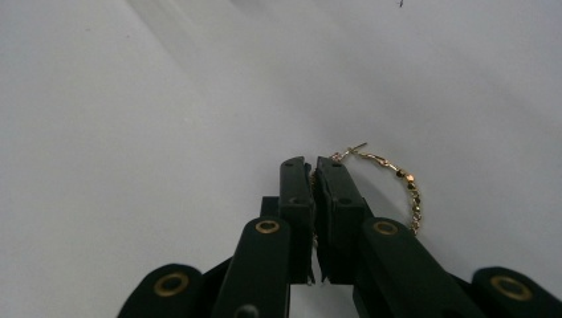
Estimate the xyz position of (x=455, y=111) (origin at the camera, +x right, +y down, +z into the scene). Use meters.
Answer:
(0.068, -0.018, 0.111)

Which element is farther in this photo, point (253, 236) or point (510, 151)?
point (510, 151)

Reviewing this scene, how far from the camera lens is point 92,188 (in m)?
0.121

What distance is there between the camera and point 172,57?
0.133 m

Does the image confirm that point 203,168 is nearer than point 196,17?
Yes

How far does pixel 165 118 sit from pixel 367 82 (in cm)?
8.8

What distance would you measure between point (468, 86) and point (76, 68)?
176mm

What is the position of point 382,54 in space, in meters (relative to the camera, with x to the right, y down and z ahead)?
(0.043, -0.044, 0.121)

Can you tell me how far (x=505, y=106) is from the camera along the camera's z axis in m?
0.109

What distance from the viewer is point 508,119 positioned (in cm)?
10.8

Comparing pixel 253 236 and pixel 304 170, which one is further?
pixel 304 170

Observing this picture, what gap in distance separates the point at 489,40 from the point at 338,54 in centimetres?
6.1

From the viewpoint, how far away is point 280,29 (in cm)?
13.0

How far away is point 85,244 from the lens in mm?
115

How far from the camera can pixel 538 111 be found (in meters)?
0.107

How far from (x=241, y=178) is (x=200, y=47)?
0.216 ft

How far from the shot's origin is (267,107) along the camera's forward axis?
12.1cm

